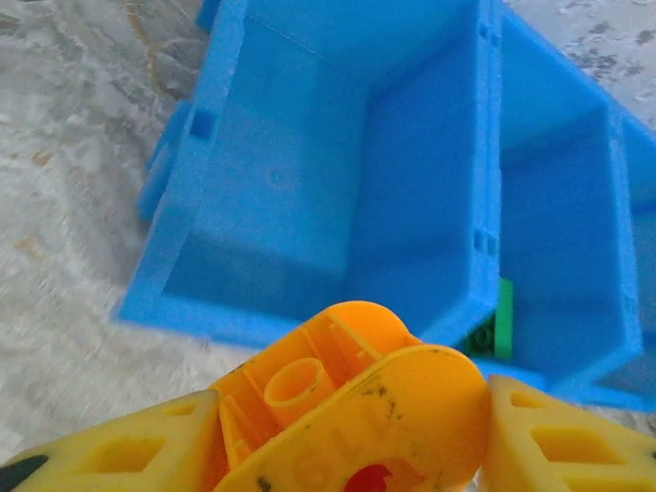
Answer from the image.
Question: Is pixel column 312, row 42 further away from the camera than pixel column 513, row 223? Yes or no?
Answer: no

Question: Not the pixel distance, the real one: how far is pixel column 312, row 42 from pixel column 615, row 447 in mm?
Answer: approx. 317 mm

Question: Report the depth difference of pixel column 73, row 36 with respect to pixel column 615, row 447. (in mm)
Answer: approx. 178 mm

Question: Is the camera closer to pixel column 574, row 430 than to pixel column 634, row 44? Yes or no?
Answer: yes

Question: From the camera, how far is pixel column 192, row 295 in mm?
Answer: approx. 242 mm

Question: I need the actual distance from pixel column 574, row 430 to pixel column 73, row 36, not the on-screen one. (in mm)
Answer: approx. 291 mm

